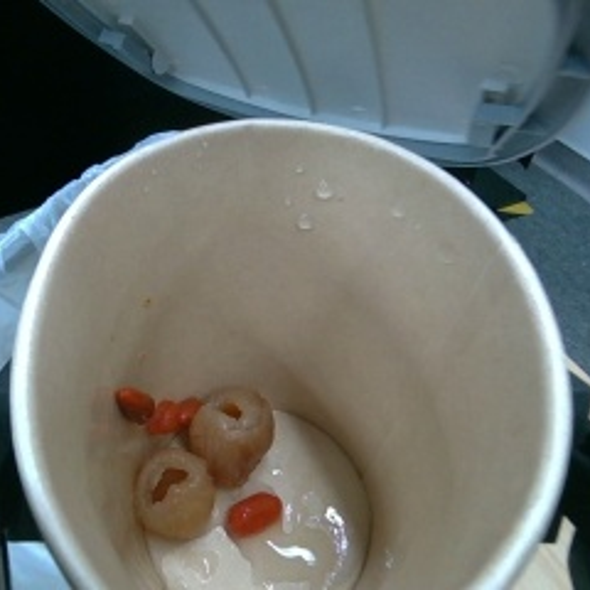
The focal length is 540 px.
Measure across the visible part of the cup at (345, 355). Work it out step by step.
Actual size ≈ 7.4 cm
Endpoints: (15, 355), (564, 355)
Size in pixels = 564 − 15 = 549 px
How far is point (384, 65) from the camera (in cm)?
18.7
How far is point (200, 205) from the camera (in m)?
0.11
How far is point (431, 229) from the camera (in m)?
0.09
